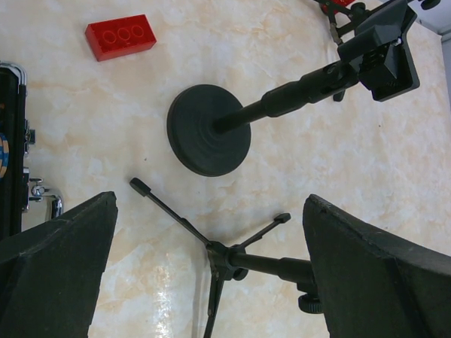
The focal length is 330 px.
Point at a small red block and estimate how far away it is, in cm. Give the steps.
Location: (122, 36)
Edge pixels: (89, 44), (150, 29)
Apparent size = √((150 − 89)² + (44 − 29)²) = 63 px
Real size ≈ 6.6 cm
Distance = focal length × real size ÷ apparent size = 330 × 6.6 ÷ 63 = 34.6 cm
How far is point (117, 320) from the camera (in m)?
0.307
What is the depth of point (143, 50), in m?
0.363
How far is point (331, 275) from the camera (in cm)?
11.3
